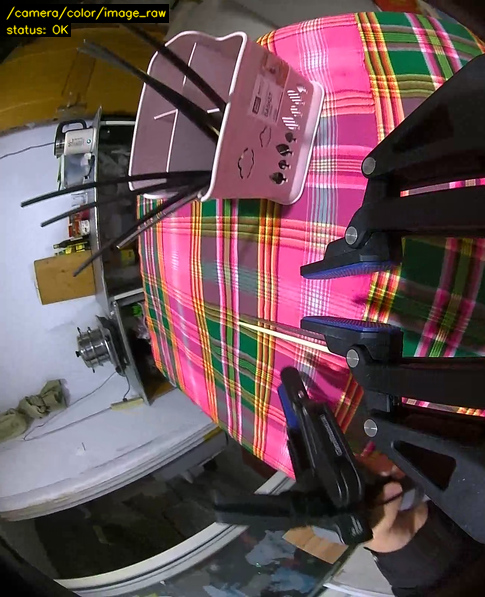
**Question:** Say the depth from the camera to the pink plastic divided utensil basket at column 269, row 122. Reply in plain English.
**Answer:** It's about 0.139 m away.

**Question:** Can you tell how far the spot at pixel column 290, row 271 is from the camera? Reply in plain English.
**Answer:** 0.245 m from the camera.

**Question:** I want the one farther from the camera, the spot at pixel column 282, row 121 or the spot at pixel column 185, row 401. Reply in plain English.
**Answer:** The spot at pixel column 185, row 401 is the farther one.

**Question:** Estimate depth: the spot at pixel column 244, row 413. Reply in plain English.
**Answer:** It's roughly 0.401 m from the lens.

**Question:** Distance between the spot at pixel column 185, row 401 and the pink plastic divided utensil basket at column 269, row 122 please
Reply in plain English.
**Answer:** Best guess: 1.577 m.

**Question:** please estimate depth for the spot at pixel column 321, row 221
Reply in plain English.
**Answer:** It's roughly 0.204 m from the lens.

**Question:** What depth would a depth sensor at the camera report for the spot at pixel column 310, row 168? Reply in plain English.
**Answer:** Approximately 0.194 m.

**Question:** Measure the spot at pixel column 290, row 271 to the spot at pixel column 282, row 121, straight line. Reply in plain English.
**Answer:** Looks like 0.154 m.

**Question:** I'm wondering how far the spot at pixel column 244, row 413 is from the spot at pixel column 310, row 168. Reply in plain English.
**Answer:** Close to 0.407 m.

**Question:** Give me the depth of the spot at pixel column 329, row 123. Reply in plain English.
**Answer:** About 0.159 m from the camera.

